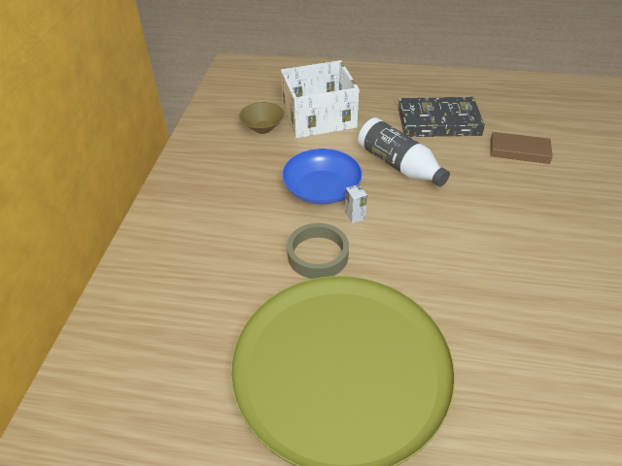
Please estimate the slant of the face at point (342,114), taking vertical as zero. ~0°
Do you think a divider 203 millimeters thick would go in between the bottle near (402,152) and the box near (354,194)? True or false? false
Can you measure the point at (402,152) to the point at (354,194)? ~140 millimeters
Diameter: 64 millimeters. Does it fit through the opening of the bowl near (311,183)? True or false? true
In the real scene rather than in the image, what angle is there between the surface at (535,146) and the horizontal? ~0°
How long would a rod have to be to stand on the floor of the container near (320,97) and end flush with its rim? ~80 millimeters
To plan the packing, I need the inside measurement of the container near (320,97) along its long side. ~112 millimeters
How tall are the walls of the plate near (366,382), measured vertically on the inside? ~18 millimeters
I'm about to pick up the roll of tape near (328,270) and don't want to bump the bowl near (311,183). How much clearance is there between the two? ~42 millimeters
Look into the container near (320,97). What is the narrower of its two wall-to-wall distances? ~100 millimeters
